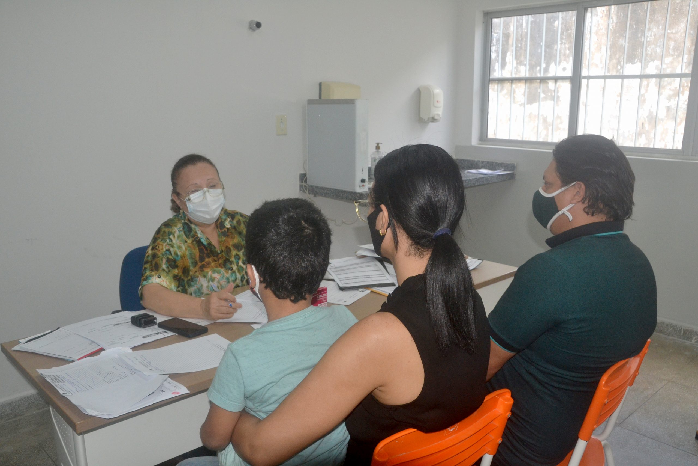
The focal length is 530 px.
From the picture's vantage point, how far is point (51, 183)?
242cm

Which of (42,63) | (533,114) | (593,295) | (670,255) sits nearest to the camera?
(593,295)

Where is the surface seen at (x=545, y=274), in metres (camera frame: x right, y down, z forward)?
(0.46, 0.10, 1.24)

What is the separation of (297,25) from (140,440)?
2.61m

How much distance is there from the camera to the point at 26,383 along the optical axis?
8.27 feet

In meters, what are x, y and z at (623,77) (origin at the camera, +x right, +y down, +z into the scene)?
(1.83, -1.04, 3.57)

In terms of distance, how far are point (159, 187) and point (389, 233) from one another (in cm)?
200

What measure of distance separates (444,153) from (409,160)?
0.08m

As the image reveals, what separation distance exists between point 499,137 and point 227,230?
2.80 m

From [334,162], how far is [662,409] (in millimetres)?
2146

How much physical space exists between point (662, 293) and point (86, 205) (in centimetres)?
340

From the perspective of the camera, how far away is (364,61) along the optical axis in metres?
3.63

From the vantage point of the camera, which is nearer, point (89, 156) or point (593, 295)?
point (593, 295)

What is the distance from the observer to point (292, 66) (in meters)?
3.25

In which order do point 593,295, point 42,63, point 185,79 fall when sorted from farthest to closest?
point 185,79
point 42,63
point 593,295

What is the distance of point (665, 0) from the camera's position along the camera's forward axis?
3.33 m

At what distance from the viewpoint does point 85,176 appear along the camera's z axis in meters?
2.51

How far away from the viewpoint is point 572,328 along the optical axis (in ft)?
4.04

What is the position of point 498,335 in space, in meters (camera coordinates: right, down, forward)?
(0.36, 0.25, 1.28)

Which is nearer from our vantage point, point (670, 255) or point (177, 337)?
point (177, 337)

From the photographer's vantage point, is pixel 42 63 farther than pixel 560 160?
Yes

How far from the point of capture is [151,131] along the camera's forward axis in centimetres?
270

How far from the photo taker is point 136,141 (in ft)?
8.71
